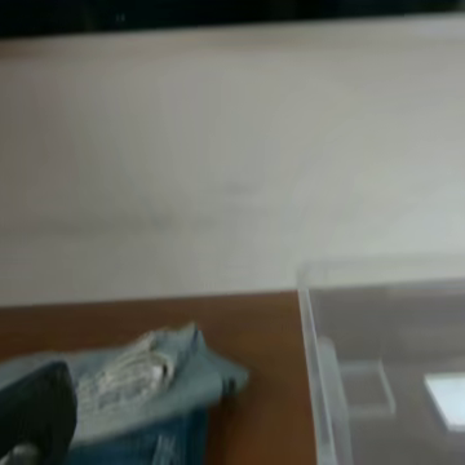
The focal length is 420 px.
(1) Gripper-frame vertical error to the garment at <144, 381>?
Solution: Shift 18.5 cm down.
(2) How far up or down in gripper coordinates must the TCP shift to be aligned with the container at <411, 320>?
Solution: Move the gripper 22.5 cm down.
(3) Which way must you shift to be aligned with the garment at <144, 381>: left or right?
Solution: Going by the photo, left.
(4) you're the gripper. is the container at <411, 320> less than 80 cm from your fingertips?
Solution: yes
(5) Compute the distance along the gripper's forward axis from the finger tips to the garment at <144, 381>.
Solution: 18.1 cm forward.
